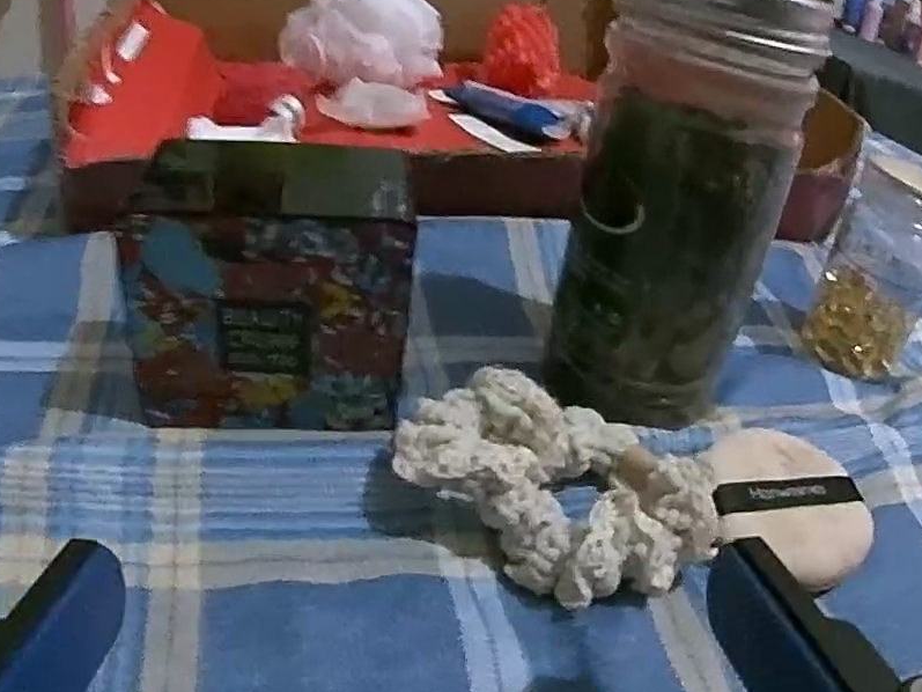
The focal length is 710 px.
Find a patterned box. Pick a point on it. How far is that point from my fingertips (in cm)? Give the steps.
Where the fingertips would meet: pixel (412, 526), depth ≈ 13.1 cm
Patterned box: pixel (267, 262), depth ≈ 15.4 cm
Forward = object depth − fingertip depth = 15.4 − 13.1 = 2.3 cm
Right of the fingertips ≈ -3.2 cm
Down from the fingertips ≈ -5.2 cm
Total distance = √(forward² + right² + down²) = √(2.3² + (-3.2)² + (-5.2)²) = 6.5 cm
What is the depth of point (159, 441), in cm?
16.3
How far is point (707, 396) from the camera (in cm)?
20.2
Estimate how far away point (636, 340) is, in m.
0.186
